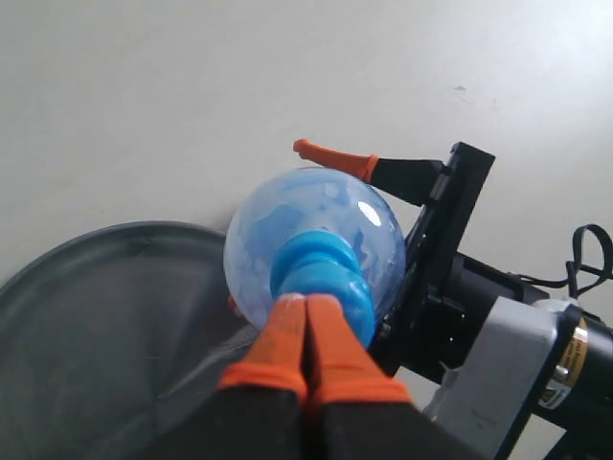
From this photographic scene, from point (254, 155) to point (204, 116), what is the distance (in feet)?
0.171

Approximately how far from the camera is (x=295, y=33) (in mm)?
430

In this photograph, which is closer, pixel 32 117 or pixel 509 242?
pixel 32 117

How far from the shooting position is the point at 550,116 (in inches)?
19.16

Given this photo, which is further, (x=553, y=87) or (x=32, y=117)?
(x=553, y=87)

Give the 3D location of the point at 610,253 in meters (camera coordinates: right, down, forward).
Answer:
(0.182, 0.027, 0.283)

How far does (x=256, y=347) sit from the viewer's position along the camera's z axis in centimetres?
9.0

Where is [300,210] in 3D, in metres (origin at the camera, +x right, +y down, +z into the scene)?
(-0.002, 0.001, 0.187)

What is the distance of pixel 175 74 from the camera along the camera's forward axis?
39.3 cm

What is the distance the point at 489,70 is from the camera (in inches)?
18.82

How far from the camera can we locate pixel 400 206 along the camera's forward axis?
0.422 meters

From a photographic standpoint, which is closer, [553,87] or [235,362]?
[235,362]

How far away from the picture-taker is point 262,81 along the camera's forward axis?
412mm

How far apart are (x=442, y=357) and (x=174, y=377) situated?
8.32 inches

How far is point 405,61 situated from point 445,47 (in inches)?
1.93

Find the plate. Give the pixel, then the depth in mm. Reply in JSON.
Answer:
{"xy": [105, 326], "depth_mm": 342}

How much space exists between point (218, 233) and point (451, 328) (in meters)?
0.212

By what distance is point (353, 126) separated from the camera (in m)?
0.427
